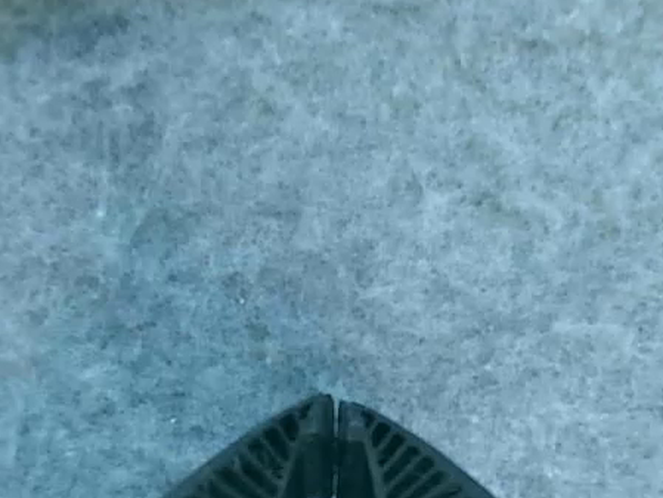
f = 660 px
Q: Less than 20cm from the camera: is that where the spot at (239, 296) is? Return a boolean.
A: true
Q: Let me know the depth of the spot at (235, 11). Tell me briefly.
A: In camera coordinates, the spot at (235, 11) has a depth of 16.3cm.
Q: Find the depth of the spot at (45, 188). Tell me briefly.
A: The range from the camera to the spot at (45, 188) is 15.9cm.
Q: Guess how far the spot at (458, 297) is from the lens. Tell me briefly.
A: The spot at (458, 297) lies at roughly 14.1cm from the camera.
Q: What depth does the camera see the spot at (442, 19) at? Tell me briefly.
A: The distance between the lens and the spot at (442, 19) is 15.6cm.
